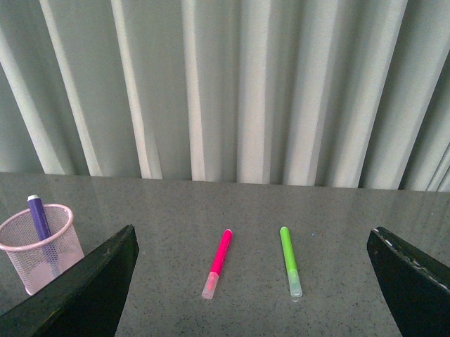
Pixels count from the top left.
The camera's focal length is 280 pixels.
Operator: side-to-side offset of the green marker from fingertips
No need to be exact. Tell me briefly.
Robot: My estimate is 0.09 m right.
Operator: How far must the end effector travel sideways and vertically to aim directly at the pink pen? No need to be exact. Tell me briefly.
Robot: Roughly 0.02 m left and 0.26 m down.
